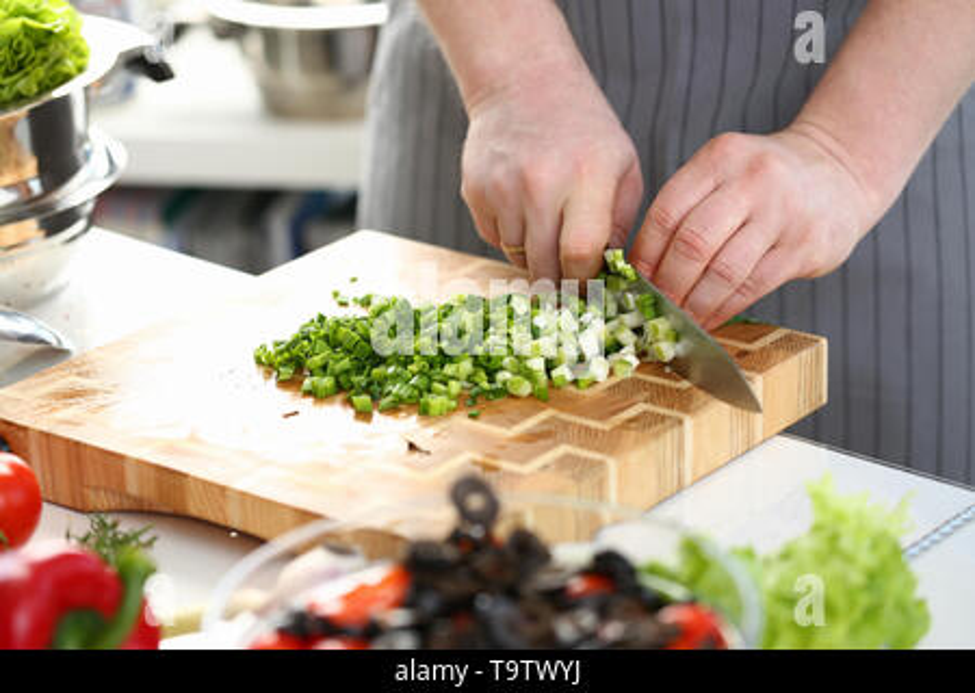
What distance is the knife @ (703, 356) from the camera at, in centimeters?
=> 115.2 cm
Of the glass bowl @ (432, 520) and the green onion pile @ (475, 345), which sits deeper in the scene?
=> The green onion pile
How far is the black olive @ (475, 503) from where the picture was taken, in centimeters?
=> 81.3 cm
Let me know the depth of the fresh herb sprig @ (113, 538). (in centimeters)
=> 99.8 cm
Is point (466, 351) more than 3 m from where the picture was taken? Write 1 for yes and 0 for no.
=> 0
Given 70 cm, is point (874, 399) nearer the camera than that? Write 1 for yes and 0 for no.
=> 0
